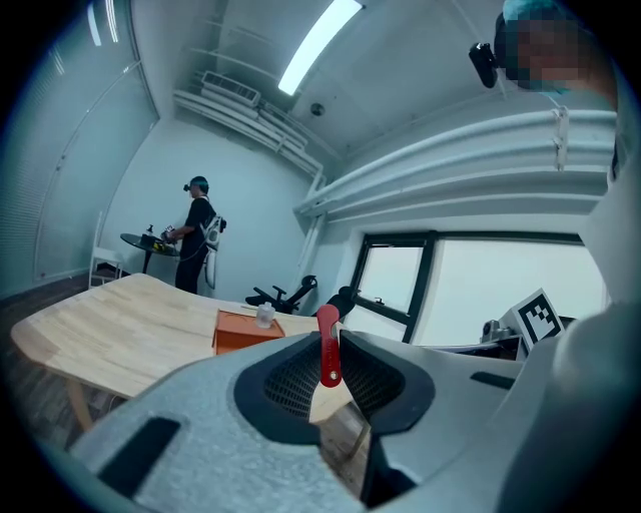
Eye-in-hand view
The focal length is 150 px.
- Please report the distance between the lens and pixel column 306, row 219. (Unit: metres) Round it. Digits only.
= 2.69
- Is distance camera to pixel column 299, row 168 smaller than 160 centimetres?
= No.
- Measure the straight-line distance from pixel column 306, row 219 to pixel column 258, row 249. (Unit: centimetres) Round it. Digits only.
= 101
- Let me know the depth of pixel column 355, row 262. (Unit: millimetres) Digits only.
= 1955
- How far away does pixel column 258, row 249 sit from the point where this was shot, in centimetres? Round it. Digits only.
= 224
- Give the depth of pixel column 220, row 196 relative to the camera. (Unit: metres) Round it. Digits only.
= 1.86
